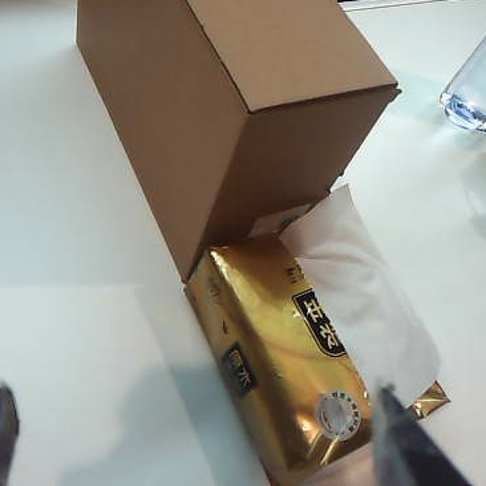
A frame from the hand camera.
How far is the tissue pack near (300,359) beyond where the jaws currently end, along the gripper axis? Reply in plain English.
Projected onto the approach axis, the distance from the fingertips to the tissue pack near (300,359) comes to 17.1 centimeters.
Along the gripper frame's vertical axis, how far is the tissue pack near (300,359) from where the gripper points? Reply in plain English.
In the end effector's frame, the vertical correction needed to align with the tissue pack near (300,359) is 16.9 centimeters down.
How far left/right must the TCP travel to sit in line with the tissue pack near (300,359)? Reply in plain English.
The horizontal offset in the image from the tool tip to the tissue pack near (300,359) is 3.4 centimeters right.
